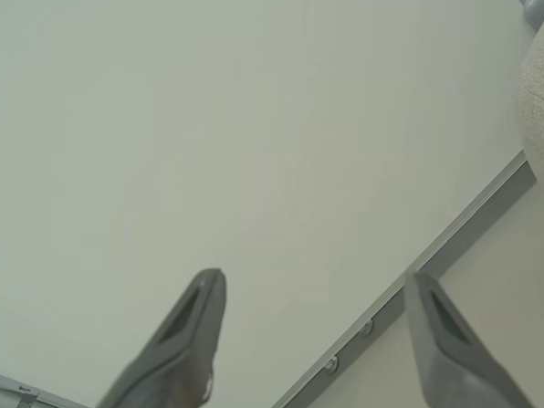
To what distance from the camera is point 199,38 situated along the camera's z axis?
1.942ft

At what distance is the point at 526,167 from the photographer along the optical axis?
745 mm

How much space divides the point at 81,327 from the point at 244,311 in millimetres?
276

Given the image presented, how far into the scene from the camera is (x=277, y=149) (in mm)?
654

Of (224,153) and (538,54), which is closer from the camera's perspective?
(538,54)

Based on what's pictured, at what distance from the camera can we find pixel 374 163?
67.1cm

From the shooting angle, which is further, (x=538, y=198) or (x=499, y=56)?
(x=538, y=198)

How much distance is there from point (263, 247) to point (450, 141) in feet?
1.08

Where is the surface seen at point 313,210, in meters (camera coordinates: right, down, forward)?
(0.066, 0.011, 0.698)

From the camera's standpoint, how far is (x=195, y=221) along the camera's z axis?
69.3 centimetres

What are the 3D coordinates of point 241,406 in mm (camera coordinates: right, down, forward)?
(-61, 406, 866)

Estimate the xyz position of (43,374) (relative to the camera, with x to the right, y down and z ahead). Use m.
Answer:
(-0.411, 0.308, 0.797)

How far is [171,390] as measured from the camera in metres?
0.08

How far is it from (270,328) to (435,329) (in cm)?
73.1

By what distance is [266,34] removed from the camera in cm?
59.3

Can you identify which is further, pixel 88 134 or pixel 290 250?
pixel 290 250

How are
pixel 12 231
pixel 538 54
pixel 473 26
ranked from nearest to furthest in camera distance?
pixel 538 54
pixel 473 26
pixel 12 231

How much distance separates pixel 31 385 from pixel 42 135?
477 millimetres

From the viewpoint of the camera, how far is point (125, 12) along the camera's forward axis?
1.880 ft

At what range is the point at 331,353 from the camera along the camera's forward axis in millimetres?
824

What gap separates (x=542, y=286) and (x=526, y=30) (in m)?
0.35

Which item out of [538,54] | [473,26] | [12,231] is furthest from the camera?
[12,231]

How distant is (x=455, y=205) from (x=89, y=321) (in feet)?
2.09
